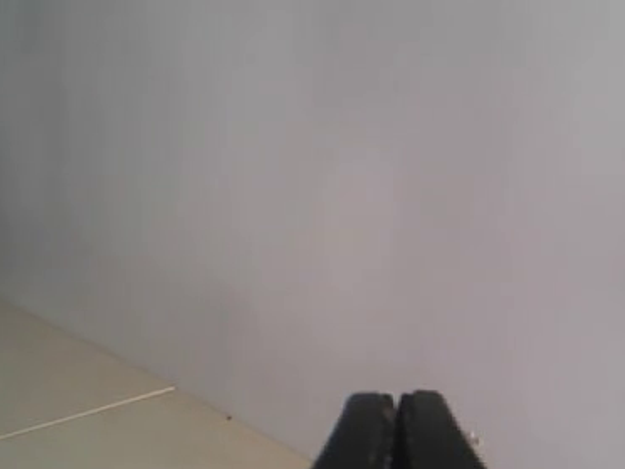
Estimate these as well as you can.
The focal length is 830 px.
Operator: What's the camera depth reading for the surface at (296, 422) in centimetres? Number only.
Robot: 109.9
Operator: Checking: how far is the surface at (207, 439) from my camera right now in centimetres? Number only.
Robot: 113.0
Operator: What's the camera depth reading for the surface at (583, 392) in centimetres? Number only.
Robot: 81.1
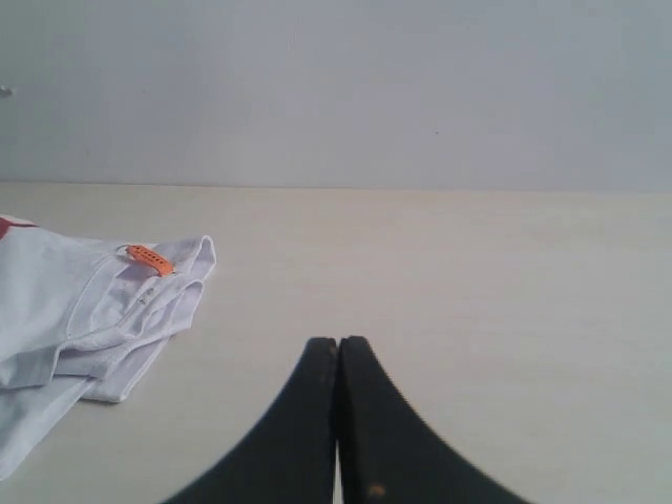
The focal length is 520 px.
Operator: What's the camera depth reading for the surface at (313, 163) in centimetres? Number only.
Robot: 69.3
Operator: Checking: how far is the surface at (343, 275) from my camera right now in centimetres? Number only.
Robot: 50.8
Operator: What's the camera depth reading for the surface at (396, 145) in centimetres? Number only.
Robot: 67.1
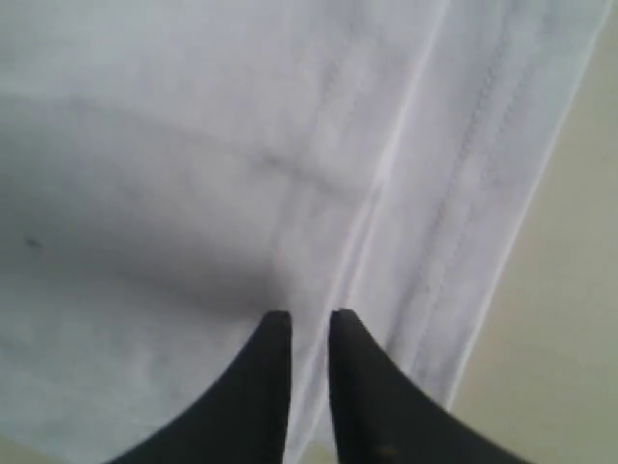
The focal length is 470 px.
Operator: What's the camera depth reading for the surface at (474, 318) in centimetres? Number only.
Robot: 13.9
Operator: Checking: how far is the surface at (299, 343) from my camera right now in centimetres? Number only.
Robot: 14.8
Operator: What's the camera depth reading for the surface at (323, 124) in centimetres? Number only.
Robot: 12.9
